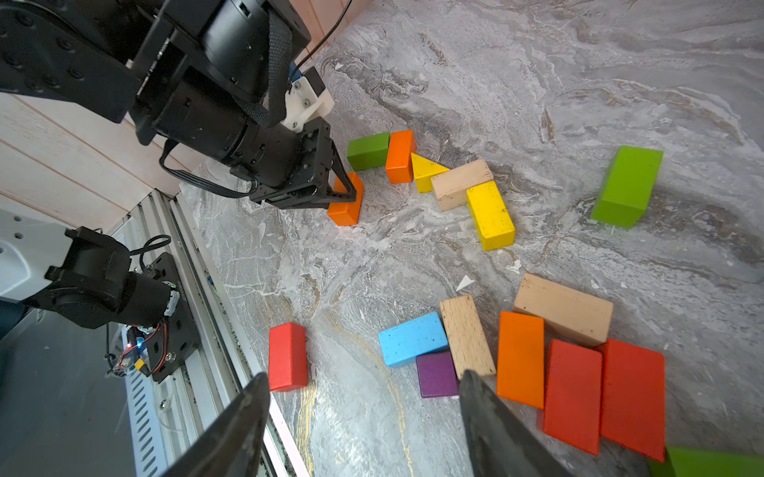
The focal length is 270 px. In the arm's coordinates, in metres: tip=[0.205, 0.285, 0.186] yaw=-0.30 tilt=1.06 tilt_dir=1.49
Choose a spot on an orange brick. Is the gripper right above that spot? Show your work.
Orange brick: at (401, 146)
Going straight down, the gripper lands at: (438, 403)
Error right in the image: about -0.008 m
Error up in the image: about 0.263 m
Image right, in the arm's axes = (cos(yaw), sin(yaw)) = (cos(-0.30), sin(-0.30)) = (0.955, -0.296)
Image up, in the arm's axes = (-sin(yaw), cos(yaw)) = (0.296, 0.955)
Move = error right * image right + error up * image up = -0.008 * (0.955, -0.296) + 0.263 * (0.296, 0.955) = (0.070, 0.254) m
Target = tip + move = (0.205, 0.285) + (0.070, 0.254) = (0.275, 0.539) m
Distance to move = sqrt(0.070^2 + 0.254^2) = 0.263 m
Lined up (within 0.02 m)? 0.263 >= 0.02, so no
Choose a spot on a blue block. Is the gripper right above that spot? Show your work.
Blue block: at (418, 336)
Going straight down, the gripper lands at: (438, 403)
Error right in the image: about -0.008 m
Error up in the image: about 0.047 m
Image right, in the arm's axes = (cos(yaw), sin(yaw)) = (cos(-0.30), sin(-0.30)) = (0.955, -0.296)
Image up, in the arm's axes = (-sin(yaw), cos(yaw)) = (0.296, 0.955)
Move = error right * image right + error up * image up = -0.008 * (0.955, -0.296) + 0.047 * (0.296, 0.955) = (0.006, 0.047) m
Target = tip + move = (0.205, 0.285) + (0.006, 0.047) = (0.211, 0.332) m
Distance to move = sqrt(0.006^2 + 0.047^2) = 0.047 m
Lined up (within 0.02 m)? 0.047 >= 0.02, so no
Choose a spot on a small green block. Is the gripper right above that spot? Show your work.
Small green block: at (619, 209)
Going straight down, the gripper lands at: (438, 403)
Error right in the image: about 0.172 m
Error up in the image: about 0.133 m
Image right, in the arm's axes = (cos(yaw), sin(yaw)) = (cos(-0.30), sin(-0.30)) = (0.955, -0.296)
Image up, in the arm's axes = (-sin(yaw), cos(yaw)) = (0.296, 0.955)
Move = error right * image right + error up * image up = 0.172 * (0.955, -0.296) + 0.133 * (0.296, 0.955) = (0.204, 0.076) m
Target = tip + move = (0.205, 0.285) + (0.204, 0.076) = (0.409, 0.361) m
Distance to move = sqrt(0.204^2 + 0.076^2) = 0.218 m
Lined up (within 0.02 m)? 0.218 >= 0.02, so no
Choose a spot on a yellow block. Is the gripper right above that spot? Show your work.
Yellow block: at (494, 225)
Going straight down, the gripper lands at: (438, 403)
Error right in the image: about 0.074 m
Error up in the image: about 0.136 m
Image right, in the arm's axes = (cos(yaw), sin(yaw)) = (cos(-0.30), sin(-0.30)) = (0.955, -0.296)
Image up, in the arm's axes = (-sin(yaw), cos(yaw)) = (0.296, 0.955)
Move = error right * image right + error up * image up = 0.074 * (0.955, -0.296) + 0.136 * (0.296, 0.955) = (0.111, 0.108) m
Target = tip + move = (0.205, 0.285) + (0.111, 0.108) = (0.316, 0.393) m
Distance to move = sqrt(0.111^2 + 0.108^2) = 0.155 m
Lined up (within 0.02 m)? 0.155 >= 0.02, so no
